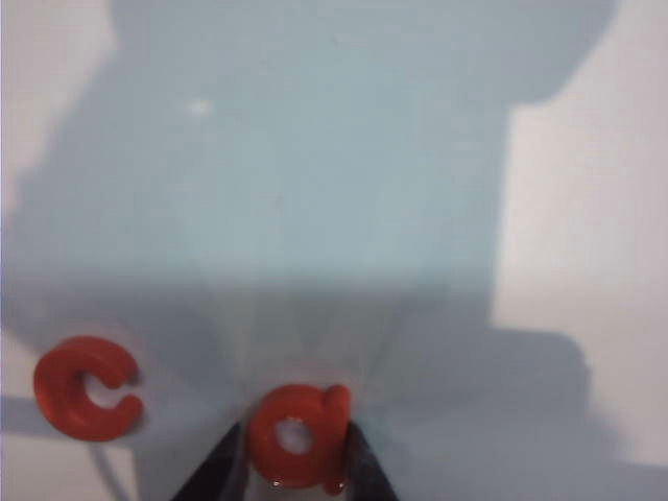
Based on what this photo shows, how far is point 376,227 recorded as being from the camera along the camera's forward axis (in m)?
0.087

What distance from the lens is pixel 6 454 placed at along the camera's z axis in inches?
4.62

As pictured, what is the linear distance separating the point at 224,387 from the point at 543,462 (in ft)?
0.221

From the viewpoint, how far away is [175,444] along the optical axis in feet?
0.356

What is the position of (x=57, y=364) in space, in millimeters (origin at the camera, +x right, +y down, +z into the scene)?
(-60, 25, 102)

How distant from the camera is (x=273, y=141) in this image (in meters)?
0.085

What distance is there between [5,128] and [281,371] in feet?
0.235

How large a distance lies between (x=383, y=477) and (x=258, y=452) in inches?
1.07

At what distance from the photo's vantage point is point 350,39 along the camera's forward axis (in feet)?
0.257

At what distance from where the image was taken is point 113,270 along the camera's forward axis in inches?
3.84

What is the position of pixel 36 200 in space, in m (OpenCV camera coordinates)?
(-0.061, -0.010, 0.095)

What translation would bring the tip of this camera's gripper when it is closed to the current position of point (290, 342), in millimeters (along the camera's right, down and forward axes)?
(-1, -18, 1)

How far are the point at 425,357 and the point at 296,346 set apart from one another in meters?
0.026

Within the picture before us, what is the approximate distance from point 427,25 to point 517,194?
32mm

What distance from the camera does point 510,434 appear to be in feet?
0.314

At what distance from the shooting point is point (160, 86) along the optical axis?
8.5 cm

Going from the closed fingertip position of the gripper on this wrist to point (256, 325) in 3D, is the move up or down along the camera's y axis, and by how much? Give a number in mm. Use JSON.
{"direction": "up", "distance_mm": 22}

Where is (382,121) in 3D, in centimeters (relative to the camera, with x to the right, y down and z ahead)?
(0.7, -2.2, 8.1)

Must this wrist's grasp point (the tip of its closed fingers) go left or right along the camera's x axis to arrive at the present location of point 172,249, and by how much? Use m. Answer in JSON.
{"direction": "left", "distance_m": 0.024}

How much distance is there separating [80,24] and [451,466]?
111 millimetres

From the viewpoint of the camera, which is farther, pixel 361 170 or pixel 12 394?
pixel 12 394

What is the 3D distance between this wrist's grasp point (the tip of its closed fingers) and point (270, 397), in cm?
0.9

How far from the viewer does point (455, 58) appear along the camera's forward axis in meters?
0.077
